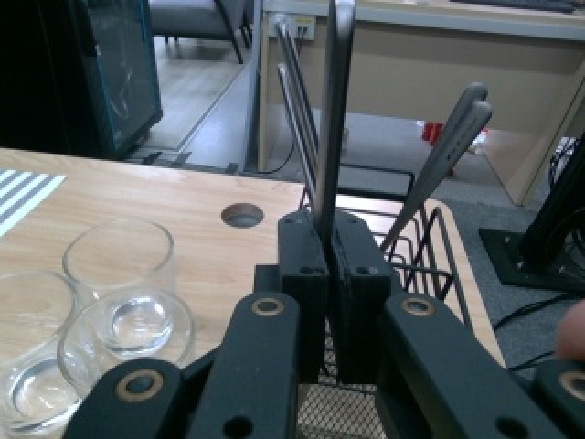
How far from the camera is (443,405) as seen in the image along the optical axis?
52 millimetres

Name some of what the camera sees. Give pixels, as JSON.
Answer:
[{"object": "metal utensil handle", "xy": [333, 110]}]

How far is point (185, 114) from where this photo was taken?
232.9cm

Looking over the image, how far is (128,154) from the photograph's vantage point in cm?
188.5

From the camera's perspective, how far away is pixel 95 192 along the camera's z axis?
1.563 feet

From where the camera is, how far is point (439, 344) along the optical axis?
0.063m

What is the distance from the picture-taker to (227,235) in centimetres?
43.0

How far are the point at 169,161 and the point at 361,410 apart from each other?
1.755 m

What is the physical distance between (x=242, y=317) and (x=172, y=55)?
3.638 meters

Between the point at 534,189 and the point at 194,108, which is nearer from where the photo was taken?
the point at 534,189

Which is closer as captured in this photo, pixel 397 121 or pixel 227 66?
pixel 397 121

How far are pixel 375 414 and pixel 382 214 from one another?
23.9 centimetres

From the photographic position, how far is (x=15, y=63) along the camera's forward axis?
50.00 inches

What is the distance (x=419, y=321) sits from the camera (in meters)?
0.069

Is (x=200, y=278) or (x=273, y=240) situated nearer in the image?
(x=200, y=278)

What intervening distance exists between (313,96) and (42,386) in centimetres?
151.4

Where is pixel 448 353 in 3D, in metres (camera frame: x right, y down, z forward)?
(0.024, 0.020, 0.061)

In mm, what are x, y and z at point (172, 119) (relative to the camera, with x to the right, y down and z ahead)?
(-684, -569, 2249)
